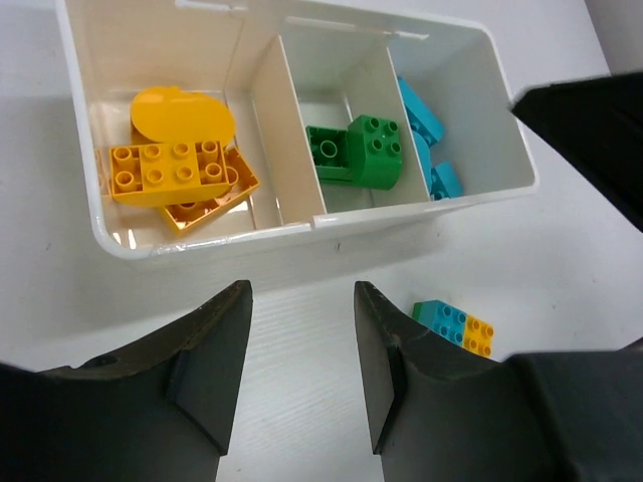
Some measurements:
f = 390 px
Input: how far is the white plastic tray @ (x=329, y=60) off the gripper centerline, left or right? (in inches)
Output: right by 0.4 in
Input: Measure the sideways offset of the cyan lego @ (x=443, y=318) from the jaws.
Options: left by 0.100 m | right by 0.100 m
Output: right by 0.100 m
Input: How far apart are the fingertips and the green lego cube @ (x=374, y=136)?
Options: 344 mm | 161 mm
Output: 161 mm
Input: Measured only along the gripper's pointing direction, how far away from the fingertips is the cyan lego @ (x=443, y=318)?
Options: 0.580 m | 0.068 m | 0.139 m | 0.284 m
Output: 0.068 m
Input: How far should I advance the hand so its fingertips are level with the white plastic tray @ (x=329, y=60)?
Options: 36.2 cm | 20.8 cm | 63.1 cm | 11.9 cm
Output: 20.8 cm
